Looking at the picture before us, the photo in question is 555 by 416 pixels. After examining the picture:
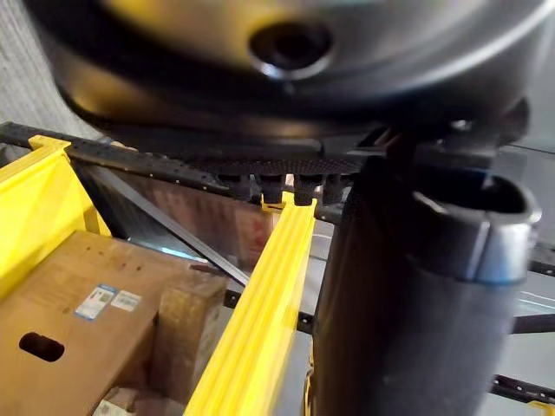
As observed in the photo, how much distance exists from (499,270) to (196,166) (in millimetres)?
74

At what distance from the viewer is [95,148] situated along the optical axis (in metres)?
0.519

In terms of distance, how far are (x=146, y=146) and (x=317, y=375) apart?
0.081 m

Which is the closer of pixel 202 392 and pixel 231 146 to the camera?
pixel 231 146

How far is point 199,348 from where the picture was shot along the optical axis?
0.453 m

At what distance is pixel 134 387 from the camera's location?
1.437 feet

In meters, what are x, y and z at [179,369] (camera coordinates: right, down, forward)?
(-0.194, 0.260, 0.458)

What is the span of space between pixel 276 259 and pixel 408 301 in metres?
0.303

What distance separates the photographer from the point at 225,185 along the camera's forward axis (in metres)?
0.107

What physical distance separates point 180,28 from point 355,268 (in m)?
0.056

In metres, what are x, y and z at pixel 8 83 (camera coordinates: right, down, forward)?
(-0.644, -0.318, 0.572)

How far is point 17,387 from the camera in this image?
393mm

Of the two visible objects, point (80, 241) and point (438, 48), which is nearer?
point (438, 48)

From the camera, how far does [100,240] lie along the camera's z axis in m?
0.578

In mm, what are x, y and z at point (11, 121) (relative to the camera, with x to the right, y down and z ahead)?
(-646, -234, 588)

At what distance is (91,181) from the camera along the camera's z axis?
22.50 inches

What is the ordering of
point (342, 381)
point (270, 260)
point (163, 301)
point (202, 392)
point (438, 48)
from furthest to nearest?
point (163, 301) > point (270, 260) > point (202, 392) > point (342, 381) > point (438, 48)

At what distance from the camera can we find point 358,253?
0.061m

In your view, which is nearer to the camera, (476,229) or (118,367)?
(476,229)

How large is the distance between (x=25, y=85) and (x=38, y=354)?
61.9 centimetres

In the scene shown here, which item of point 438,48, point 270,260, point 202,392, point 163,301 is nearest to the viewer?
point 438,48

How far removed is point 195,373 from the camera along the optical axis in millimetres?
459

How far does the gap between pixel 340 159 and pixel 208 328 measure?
472mm
